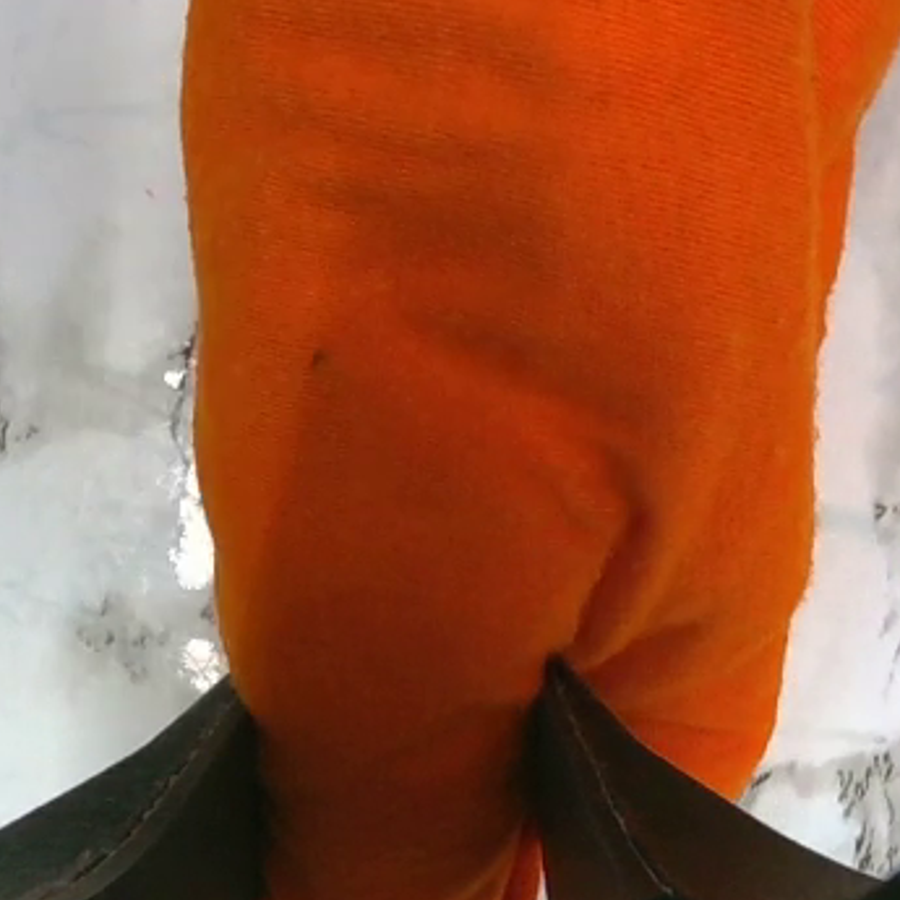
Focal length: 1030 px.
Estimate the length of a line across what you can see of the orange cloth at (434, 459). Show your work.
Actual span ~ 7.1 cm
Opposite edges: (199, 459), (810, 459)
Span in pixels = 810 - 199 = 611 px
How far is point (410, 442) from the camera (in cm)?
10.8
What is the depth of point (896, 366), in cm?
15.2
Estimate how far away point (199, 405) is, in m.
0.118
